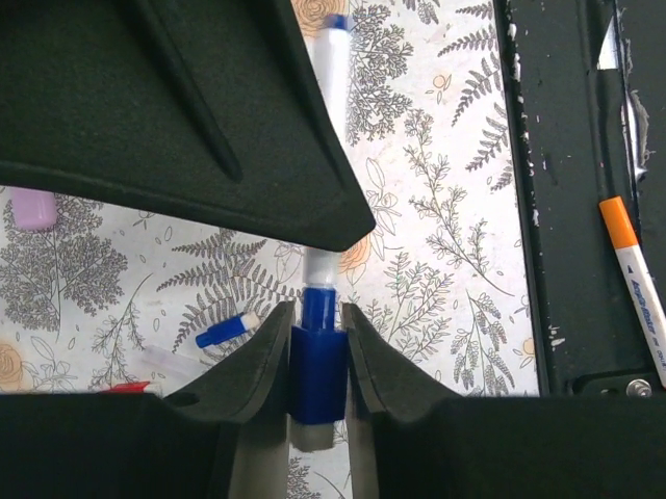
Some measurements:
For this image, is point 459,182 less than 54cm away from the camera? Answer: yes
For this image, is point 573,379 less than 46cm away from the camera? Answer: yes
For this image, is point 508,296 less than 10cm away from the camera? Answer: no
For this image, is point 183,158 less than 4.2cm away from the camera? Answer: no
